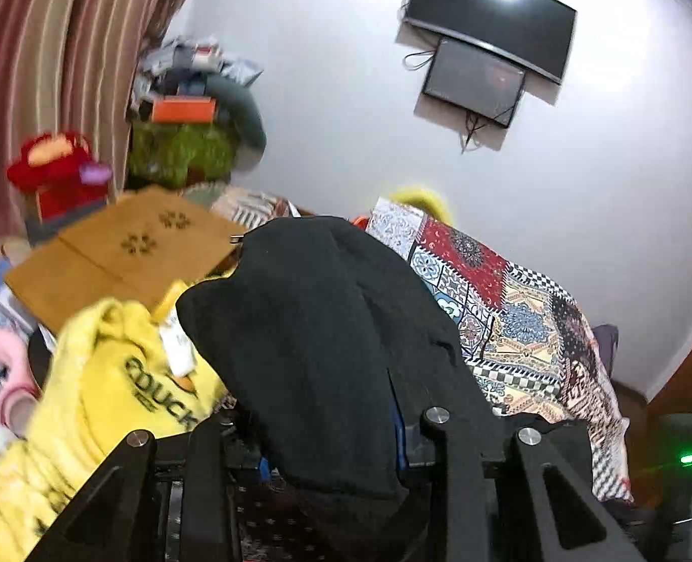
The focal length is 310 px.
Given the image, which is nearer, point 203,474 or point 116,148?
point 203,474

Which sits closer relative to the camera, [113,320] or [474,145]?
[113,320]

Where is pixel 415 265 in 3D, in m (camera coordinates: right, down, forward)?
(0.121, -0.027, 0.529)

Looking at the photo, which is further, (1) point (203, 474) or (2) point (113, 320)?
(2) point (113, 320)

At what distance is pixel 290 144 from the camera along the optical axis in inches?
55.56

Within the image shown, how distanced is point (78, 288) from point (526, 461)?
0.564 m

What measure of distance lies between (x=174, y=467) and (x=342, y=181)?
1.455 metres

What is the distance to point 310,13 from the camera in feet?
3.492

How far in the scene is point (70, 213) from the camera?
602mm

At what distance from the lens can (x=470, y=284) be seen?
1.879ft

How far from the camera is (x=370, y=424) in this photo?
0.082 metres

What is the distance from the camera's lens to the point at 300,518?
0.659ft

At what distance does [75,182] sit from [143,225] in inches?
13.99

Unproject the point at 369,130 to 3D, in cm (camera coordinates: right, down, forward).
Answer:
(11.3, -67.5, 127.3)

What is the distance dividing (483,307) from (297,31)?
146.2cm

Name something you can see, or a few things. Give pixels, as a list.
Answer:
- black garment (323,318)

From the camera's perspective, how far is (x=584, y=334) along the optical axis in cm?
56.1

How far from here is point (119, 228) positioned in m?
0.508
